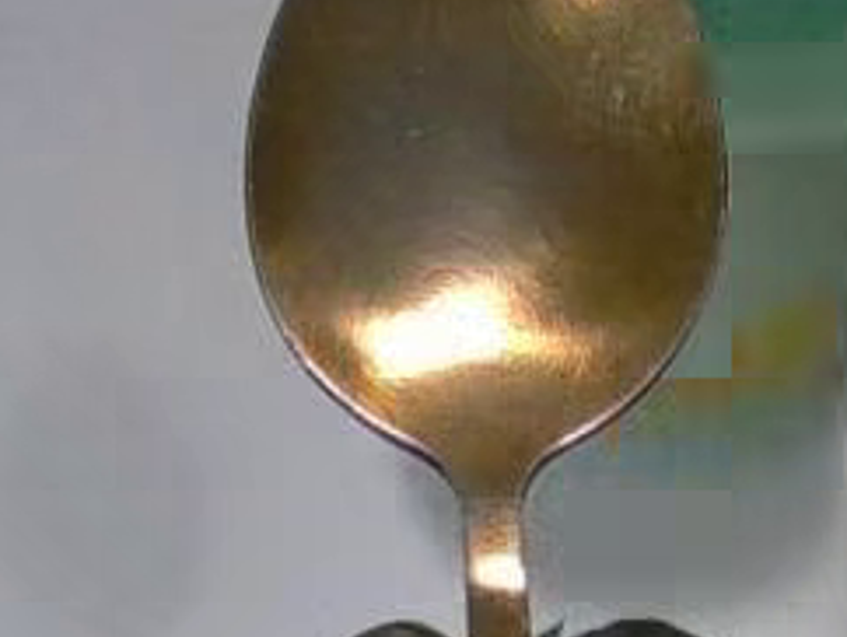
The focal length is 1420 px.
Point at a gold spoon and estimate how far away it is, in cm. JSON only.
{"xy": [484, 127], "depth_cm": 12.1}
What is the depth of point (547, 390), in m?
0.118
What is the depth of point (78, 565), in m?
0.255
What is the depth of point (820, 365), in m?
0.278
